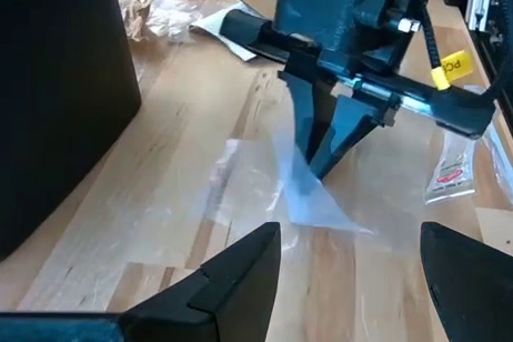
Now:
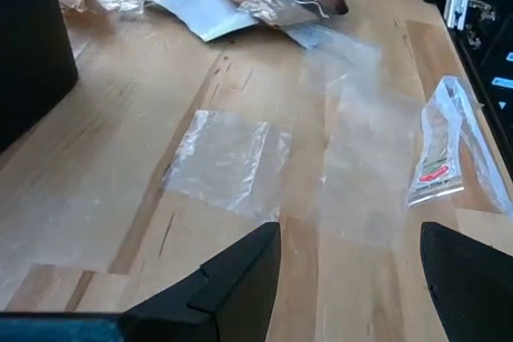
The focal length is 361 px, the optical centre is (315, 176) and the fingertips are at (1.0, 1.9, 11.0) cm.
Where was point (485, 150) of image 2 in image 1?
[503, 154]
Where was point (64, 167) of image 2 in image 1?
[140, 180]
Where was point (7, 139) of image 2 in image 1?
[93, 159]
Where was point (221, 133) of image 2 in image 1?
[263, 145]
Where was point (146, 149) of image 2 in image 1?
[202, 162]
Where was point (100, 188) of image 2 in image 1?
[170, 197]
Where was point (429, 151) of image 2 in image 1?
[447, 155]
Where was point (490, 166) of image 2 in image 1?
[507, 168]
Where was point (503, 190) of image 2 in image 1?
out of view
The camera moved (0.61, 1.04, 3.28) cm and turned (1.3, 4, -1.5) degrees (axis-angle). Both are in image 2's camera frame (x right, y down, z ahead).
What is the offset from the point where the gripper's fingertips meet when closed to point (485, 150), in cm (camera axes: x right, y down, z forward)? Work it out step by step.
Match in image 1: (503, 154)
Lens distortion: small
Without the rotation = (503, 154) rotated by (-1.3, -4, 1.5) degrees = (472, 167)
Disparity in y = 167 − 150 = 17 px
Pixels from centre = 167 − 176 = -9 px
Depth = (focal length × move down − pixels from centre × move ahead) ÷ disparity = (361 × 1.04 − (-9) × 3.28) ÷ 17 = (375.44 − (-29.52)) ÷ 17 = 404.96 ÷ 17 = 23.8 cm
Right of the camera = (x − centre x) × depth ÷ focal length = (485 − 315) × 23.8 ÷ 361 = 11.2 cm
Down from the camera = (y − centre y) × depth ÷ focal length = (150 − 176) × 23.8 ÷ 361 = -1.7 cm
Offset = (right, down, depth) − fingertips = (11.2, -1.7, 23.8) − (1.0, 1.9, 11.0) = (10.2, -3.6, 12.8) cm
Would closing now pinch that exact spot? no
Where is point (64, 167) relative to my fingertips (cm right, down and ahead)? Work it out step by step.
Match in image 1: (140, 180)
Lens distortion: small
Without the rotation = (140, 180) rotated by (-1.3, -4, 1.5) degrees = (108, 183)
Disparity in x = 108 − 64 = 44 px
Pixels from centre = 108 − 315 = -207 px
Depth = (focal length × move right − pixels from centre × move ahead) ÷ disparity = (361 × 0.61 − (-207) × 3.28) ÷ 44 = (220.21 − (-678.96)) ÷ 44 = 899.17 ÷ 44 = 20.4 cm
Right of the camera ≈ -14.4 cm
Down from the camera ≈ -0.5 cm
Offset = (right, down, depth) − fingertips = (-14.4, -0.5, 20.4) − (1.0, 1.9, 11.0) = (-15.4, -2.4, 9.4) cm
Would closing now pinch that exact spot? no
